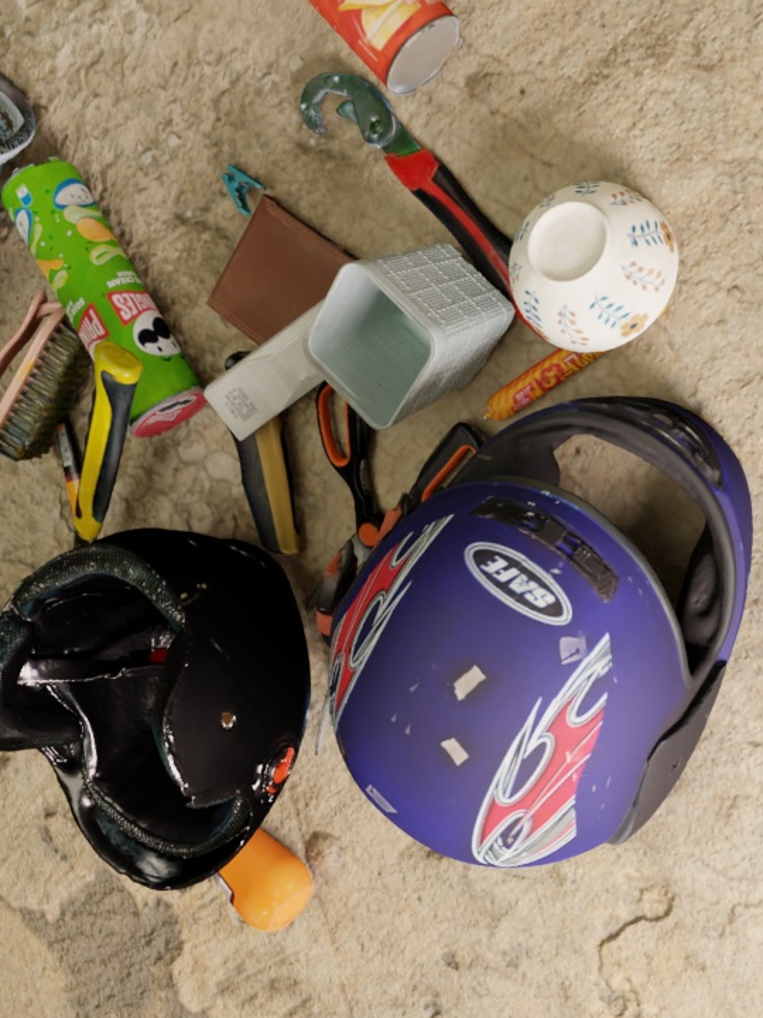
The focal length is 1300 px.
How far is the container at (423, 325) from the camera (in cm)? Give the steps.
Edges: (338, 393), (468, 262)
Actual size across the line of sight ≈ 12.9 cm
Apparent size = √((468 - 338)² + (393 - 262)²) = 185 px
Distance = focal length · actual size / apparent size = 1300 · 12.9 / 185 = 90.6 cm
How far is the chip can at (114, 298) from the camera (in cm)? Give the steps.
Edges: (28, 165), (178, 425)
Actual size across the line of sight ≈ 24.7 cm
Apparent size = √((178 - 28)² + (425 - 165)²) = 300 px
Distance = focal length · actual size / apparent size = 1300 · 24.7 / 300 = 107.0 cm
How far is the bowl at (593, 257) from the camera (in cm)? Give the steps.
Edges: (593, 181), (593, 354)
Actual size across the line of sight ≈ 11.3 cm
Apparent size = 354 - 181 = 173 px
Distance = focal length · actual size / apparent size = 1300 · 11.3 / 173 = 84.9 cm
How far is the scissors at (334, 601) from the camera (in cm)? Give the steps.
Edges: (411, 495), (328, 693)
Actual size across the line of sight ≈ 15.9 cm
Apparent size = √((411 - 328)² + (693 - 495)²) = 215 px
Distance = focal length · actual size / apparent size = 1300 · 15.9 / 215 = 96.1 cm
